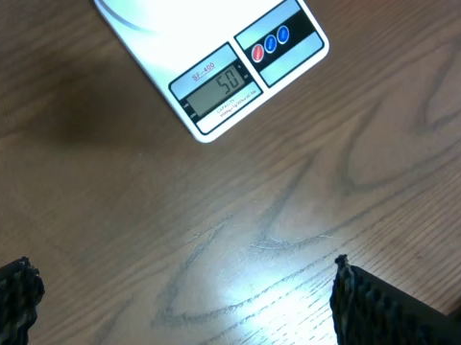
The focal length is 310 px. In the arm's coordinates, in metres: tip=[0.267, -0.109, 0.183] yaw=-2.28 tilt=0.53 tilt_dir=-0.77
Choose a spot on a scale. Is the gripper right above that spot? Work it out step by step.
Scale: pixel (222, 51)
Going straight down, the gripper lands at: (180, 225)
Gap right in the image: about 0.034 m
Gap up in the image: about 0.153 m
Image right, in the arm's axes = (cos(yaw), sin(yaw)) = (cos(-2.28), sin(-2.28)) = (-0.651, -0.759)
Image up, in the arm's axes = (-sin(yaw), cos(yaw)) = (0.759, -0.651)
Move = gap right * image right + gap up * image up = 0.034 * (-0.651, -0.759) + 0.153 * (0.759, -0.651) = (0.094, -0.125) m
Target = tip + move = (0.267, -0.109) + (0.094, -0.125) = (0.361, -0.234) m
Length of the move = sqrt(0.094^2 + (-0.125)^2) = 0.156 m
Lined up (within 0.02 m)? 0.156 >= 0.02, so no
